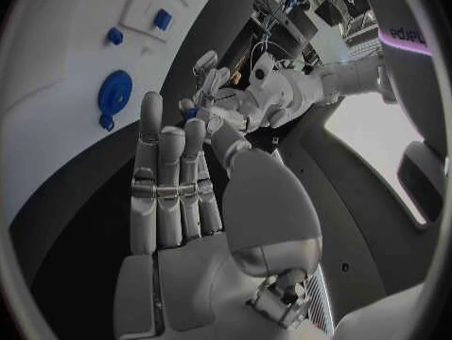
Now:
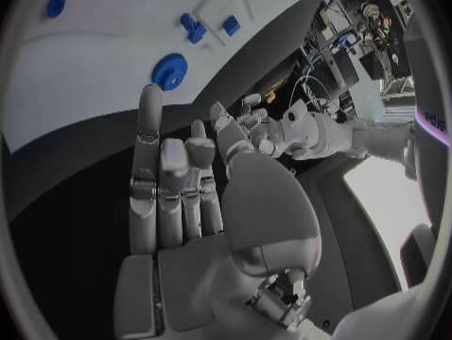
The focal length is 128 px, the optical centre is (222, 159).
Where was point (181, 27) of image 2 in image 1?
[110, 44]
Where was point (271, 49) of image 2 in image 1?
[220, 28]
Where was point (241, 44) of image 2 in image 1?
[184, 34]
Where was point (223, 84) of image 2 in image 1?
[180, 81]
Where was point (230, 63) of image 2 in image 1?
[179, 58]
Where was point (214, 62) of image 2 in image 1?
[160, 63]
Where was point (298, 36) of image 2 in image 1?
[245, 6]
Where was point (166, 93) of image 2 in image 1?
[120, 114]
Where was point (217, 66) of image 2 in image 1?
[165, 66]
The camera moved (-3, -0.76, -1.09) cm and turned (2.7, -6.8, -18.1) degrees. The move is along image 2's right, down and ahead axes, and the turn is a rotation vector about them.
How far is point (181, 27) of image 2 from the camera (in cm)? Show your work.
In image 1: (110, 44)
Lens distortion: too large to triangulate
Depth by eye ≈ 12.7 cm
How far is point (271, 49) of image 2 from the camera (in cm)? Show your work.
In image 1: (220, 28)
Lens distortion: too large to triangulate
Depth by eye ≈ 36.4 cm
